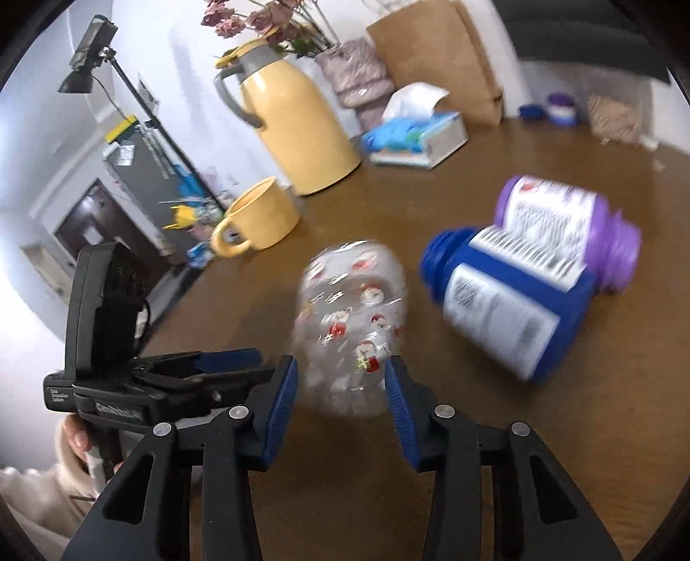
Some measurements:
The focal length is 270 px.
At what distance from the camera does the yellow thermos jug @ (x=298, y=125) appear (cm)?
35.7 cm
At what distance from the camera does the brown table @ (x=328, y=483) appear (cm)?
13.2 cm
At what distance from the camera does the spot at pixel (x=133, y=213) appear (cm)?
264.7 cm
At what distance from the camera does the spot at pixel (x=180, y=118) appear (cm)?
116.9 cm
